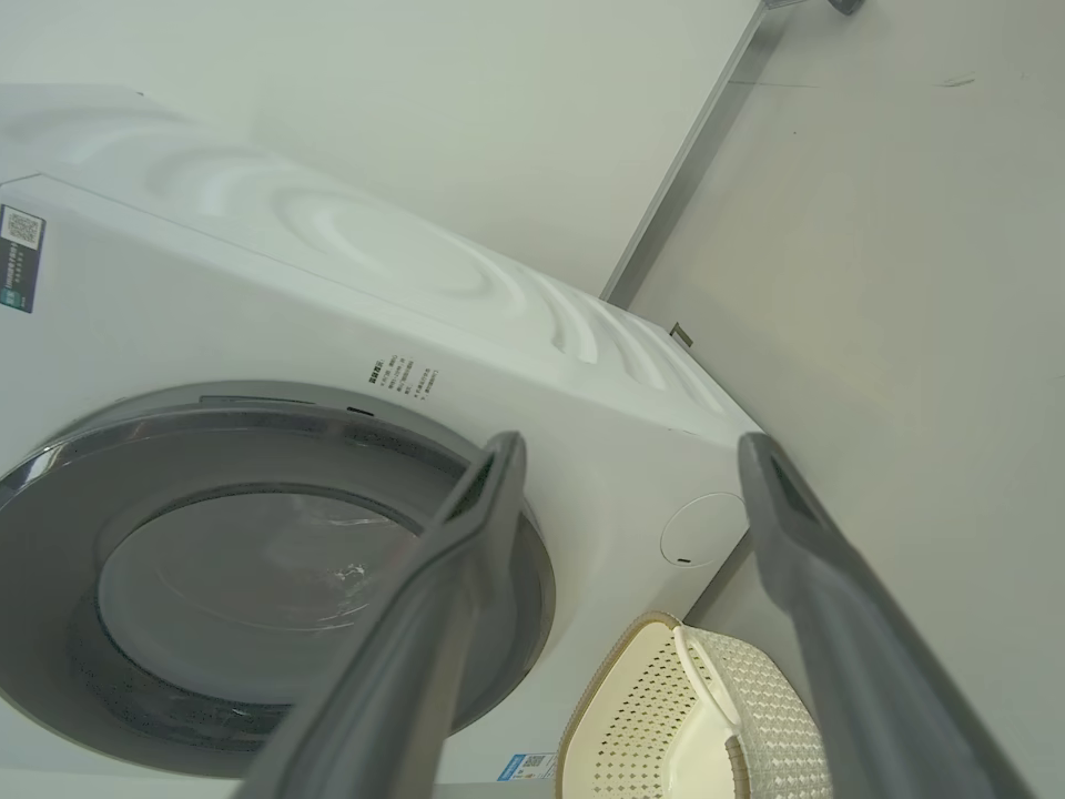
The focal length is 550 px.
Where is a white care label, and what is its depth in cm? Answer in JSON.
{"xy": [412, 378], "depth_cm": 39.7}
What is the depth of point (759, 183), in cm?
82.1
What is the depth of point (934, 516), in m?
0.452
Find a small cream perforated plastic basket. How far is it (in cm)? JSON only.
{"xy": [692, 728], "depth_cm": 60.6}
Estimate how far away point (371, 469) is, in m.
0.398
